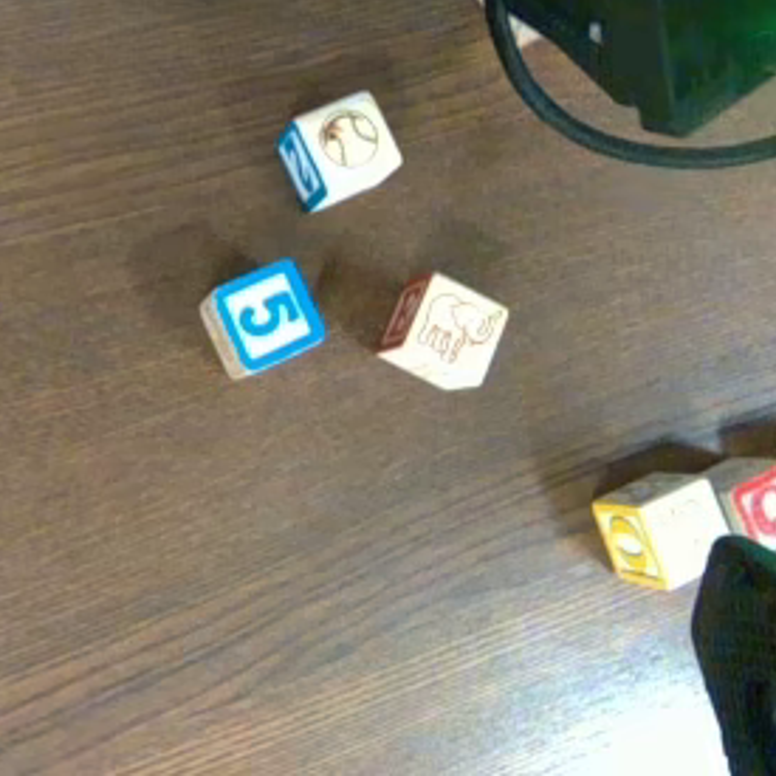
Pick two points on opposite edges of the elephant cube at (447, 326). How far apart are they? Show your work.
True size ≈ 3.3 cm
Edge pixels: (423, 375), (466, 290)
Apparent size = √((466 − 423)² + (375 − 290)²) = 95 px
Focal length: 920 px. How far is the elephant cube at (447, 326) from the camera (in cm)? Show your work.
Distance from the camera = focal length × true size ÷ apparent size = 920 × 3.3 ÷ 95 = 32.0 cm
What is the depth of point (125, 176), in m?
0.335
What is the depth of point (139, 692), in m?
0.302
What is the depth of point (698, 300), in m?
0.372
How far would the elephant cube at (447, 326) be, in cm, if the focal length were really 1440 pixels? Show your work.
Distance from the camera = focal length × true size ÷ apparent size = 1440 × 3.3 ÷ 95 = 50.0 cm
